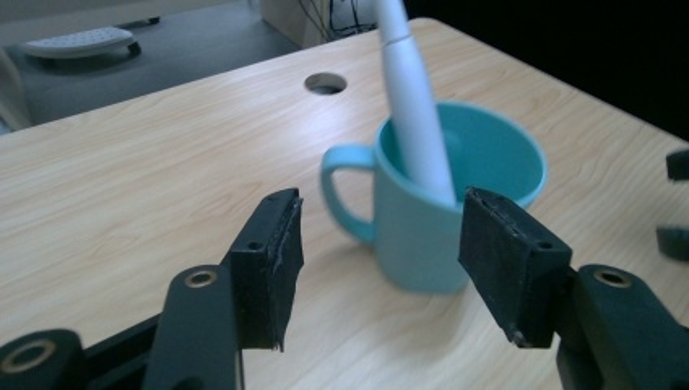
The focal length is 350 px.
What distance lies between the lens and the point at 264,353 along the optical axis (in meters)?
0.207

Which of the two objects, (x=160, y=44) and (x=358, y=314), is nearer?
(x=358, y=314)

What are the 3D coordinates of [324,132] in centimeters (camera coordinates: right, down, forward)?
(-2.0, -6.2, 34.8)

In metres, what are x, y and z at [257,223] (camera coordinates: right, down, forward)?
(-0.020, 0.006, 0.081)

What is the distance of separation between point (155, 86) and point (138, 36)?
50.4cm

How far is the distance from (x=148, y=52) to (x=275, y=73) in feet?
5.120

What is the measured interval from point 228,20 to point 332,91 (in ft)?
5.976

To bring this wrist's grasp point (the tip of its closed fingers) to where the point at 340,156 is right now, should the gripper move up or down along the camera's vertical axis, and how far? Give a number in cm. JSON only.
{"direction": "up", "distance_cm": 3.0}

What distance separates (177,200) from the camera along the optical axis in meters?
0.283

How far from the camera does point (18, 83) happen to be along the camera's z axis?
4.485 feet

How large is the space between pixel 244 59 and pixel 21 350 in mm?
1746

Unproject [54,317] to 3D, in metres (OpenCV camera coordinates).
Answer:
(-0.180, 0.076, 0.217)

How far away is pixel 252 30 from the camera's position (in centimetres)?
182.7

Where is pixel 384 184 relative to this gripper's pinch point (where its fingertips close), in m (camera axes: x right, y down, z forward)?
(0.012, -0.013, 0.080)

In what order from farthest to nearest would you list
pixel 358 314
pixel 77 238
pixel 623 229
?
pixel 623 229 → pixel 77 238 → pixel 358 314

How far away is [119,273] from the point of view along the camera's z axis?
0.239 meters

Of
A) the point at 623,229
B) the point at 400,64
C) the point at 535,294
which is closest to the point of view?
the point at 535,294

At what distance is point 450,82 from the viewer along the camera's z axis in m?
0.420

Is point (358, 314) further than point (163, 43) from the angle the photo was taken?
No

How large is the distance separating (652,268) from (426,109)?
213 millimetres

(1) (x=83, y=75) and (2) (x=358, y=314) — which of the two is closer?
(2) (x=358, y=314)

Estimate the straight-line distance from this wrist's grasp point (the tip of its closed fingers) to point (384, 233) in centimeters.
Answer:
10.7

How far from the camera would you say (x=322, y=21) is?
1455mm

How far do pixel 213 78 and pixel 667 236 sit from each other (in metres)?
0.429

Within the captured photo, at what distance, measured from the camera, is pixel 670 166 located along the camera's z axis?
0.829 feet

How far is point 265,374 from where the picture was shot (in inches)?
7.85

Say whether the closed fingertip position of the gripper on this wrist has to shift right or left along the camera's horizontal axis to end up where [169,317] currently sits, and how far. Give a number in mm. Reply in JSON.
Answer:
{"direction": "left", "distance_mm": 38}
